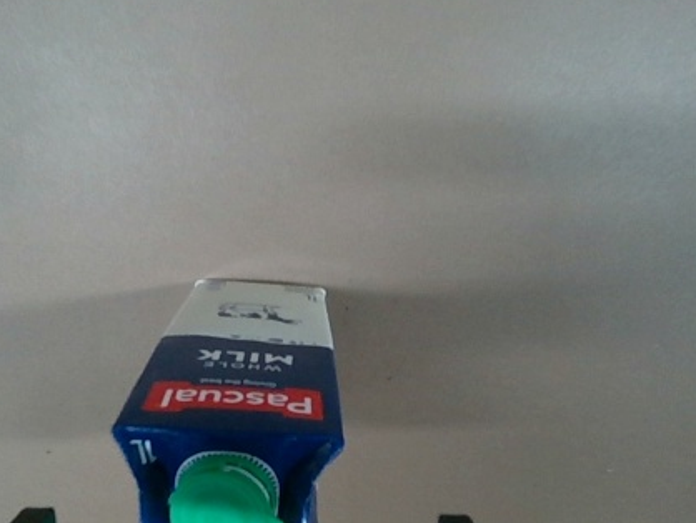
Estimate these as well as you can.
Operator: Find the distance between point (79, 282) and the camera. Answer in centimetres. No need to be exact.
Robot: 36
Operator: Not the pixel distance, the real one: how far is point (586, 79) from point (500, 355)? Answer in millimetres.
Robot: 161
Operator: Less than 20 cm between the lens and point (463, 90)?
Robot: no
